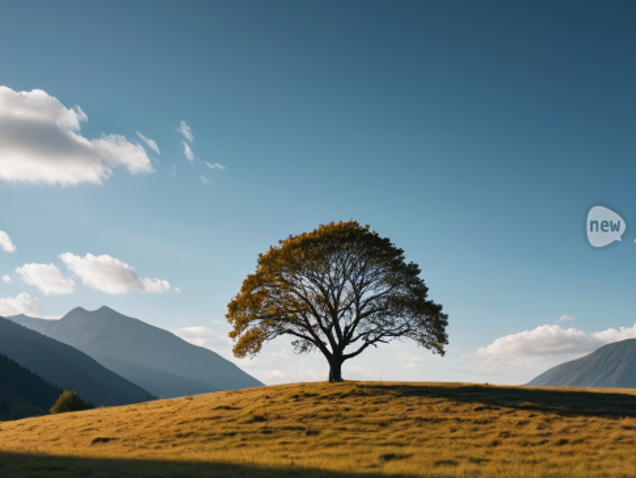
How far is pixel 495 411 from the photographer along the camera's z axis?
28324 mm

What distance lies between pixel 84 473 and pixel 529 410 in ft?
78.9

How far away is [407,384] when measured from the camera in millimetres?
43267

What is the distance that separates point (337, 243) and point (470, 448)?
22505mm

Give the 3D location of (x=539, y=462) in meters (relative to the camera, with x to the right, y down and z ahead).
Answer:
(7.86, 7.93, 16.60)

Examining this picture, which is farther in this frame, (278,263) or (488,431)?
(278,263)

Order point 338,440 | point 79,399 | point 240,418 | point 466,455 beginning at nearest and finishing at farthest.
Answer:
point 466,455 < point 338,440 < point 240,418 < point 79,399

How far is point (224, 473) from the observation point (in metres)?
14.5

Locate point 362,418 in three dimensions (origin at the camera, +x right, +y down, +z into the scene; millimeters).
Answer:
(2669, 10330, 27695)

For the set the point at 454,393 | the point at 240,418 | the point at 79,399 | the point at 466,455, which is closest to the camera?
the point at 466,455

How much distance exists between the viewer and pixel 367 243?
40123 millimetres

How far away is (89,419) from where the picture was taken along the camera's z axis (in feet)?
118

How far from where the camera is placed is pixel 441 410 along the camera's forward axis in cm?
2909

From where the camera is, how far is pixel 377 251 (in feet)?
133

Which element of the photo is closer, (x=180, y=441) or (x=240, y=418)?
(x=180, y=441)

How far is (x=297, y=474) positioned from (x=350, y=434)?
10.7m

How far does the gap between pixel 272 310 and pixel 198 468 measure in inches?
990

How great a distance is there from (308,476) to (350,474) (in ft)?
4.50

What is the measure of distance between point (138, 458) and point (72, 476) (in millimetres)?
5340

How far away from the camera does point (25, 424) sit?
128 feet

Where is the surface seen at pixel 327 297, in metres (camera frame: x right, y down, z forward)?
(0.97, 5.20, 42.03)

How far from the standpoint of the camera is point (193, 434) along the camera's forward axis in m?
26.7

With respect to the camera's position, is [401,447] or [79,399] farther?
[79,399]
